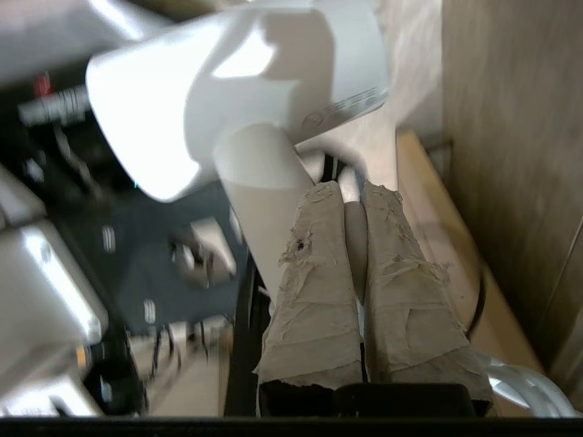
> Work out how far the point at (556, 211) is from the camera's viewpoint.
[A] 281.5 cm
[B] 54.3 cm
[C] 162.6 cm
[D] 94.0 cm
[B] 54.3 cm
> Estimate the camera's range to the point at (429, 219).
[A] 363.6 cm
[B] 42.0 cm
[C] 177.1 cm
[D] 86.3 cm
[D] 86.3 cm
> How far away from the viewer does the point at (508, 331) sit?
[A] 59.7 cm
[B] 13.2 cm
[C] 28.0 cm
[A] 59.7 cm
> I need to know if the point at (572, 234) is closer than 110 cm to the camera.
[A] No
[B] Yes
[B] Yes
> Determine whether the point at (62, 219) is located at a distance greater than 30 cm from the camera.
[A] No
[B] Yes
[B] Yes
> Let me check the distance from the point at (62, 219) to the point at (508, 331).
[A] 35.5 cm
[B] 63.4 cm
[B] 63.4 cm
